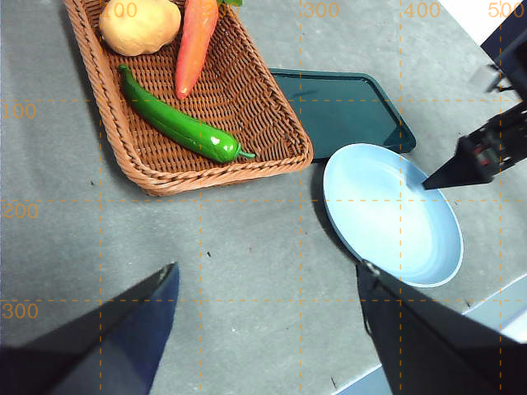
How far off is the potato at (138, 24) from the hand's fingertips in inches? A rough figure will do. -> about 14 in
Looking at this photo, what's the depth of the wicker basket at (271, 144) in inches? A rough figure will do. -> about 16 in
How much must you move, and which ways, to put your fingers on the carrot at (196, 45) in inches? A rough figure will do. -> left 3 in, then up 3 in, then forward 13 in
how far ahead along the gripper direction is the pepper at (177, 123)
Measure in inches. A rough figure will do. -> about 10 in
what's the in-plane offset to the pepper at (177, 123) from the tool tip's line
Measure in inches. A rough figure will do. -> left 4 in, then up 0 in
